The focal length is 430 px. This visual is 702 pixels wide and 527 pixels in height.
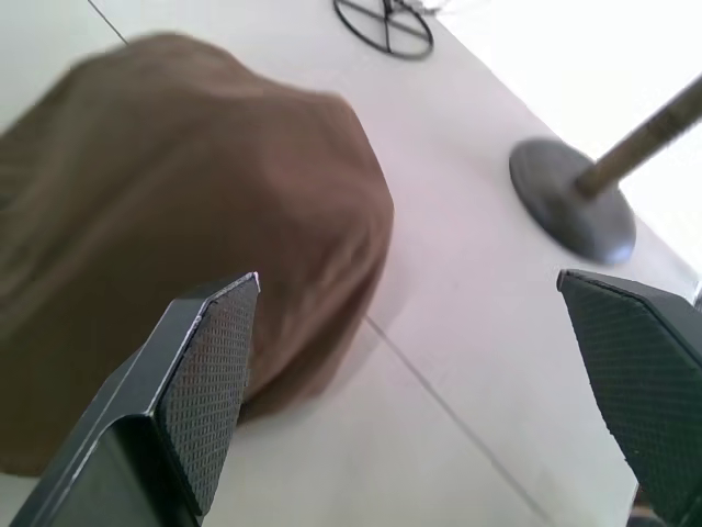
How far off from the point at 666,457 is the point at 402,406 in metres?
0.219

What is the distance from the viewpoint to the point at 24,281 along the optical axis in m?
0.179

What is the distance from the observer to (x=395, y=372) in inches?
11.26

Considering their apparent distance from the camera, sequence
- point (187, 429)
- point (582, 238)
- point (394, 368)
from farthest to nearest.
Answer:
point (582, 238) → point (394, 368) → point (187, 429)

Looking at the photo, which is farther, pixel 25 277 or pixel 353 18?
pixel 353 18

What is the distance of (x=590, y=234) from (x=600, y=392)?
1.306ft

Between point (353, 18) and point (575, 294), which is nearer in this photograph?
point (575, 294)

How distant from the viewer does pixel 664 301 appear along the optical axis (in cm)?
7.3

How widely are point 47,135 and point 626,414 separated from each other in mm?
270

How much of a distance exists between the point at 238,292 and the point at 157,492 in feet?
0.127

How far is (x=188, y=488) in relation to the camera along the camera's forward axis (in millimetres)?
65

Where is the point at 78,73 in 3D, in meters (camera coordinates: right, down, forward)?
(-0.137, -0.098, 0.220)

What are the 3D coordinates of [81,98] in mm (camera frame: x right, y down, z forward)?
(-130, -81, 210)

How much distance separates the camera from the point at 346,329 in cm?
23.9

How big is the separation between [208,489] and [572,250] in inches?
16.83

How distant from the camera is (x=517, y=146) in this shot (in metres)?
0.475

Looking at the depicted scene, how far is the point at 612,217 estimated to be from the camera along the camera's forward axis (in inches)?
18.05

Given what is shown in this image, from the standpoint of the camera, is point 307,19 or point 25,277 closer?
point 25,277

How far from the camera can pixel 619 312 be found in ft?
0.261

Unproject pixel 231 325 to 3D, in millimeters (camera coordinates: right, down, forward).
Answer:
(-22, 12, 84)

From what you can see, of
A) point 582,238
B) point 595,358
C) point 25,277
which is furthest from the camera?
point 582,238

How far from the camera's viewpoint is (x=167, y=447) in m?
0.060

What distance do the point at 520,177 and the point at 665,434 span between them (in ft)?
1.359
